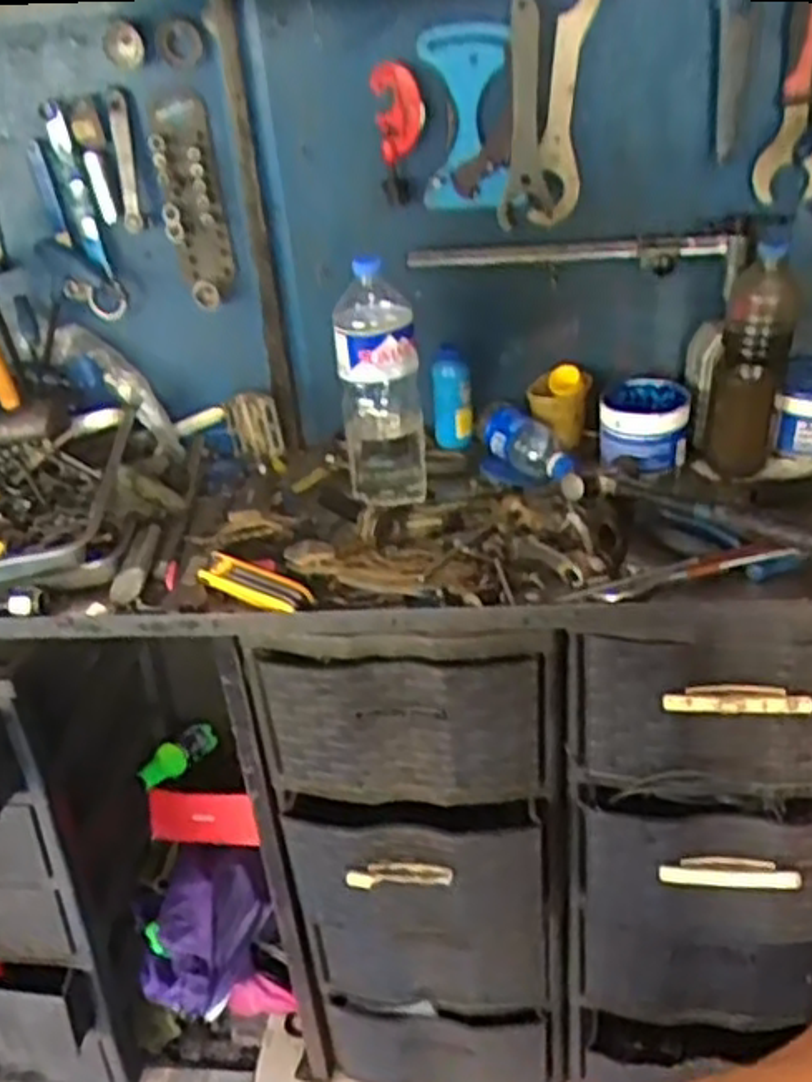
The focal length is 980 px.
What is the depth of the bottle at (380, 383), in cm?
116.7
